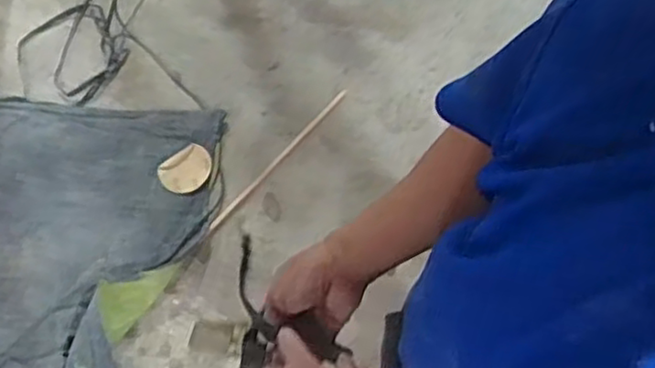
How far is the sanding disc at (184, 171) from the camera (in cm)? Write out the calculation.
Edge pixels: (163, 186), (210, 154)
True size ≈ 13.0 cm
Size in the image = √((210 - 163)² + (186 - 154)²) = 57 px
Focal length ≈ 700 px
Distance from the camera = focal length × true size / size in the image = 700 × 13.0 / 57 = 159.6 cm
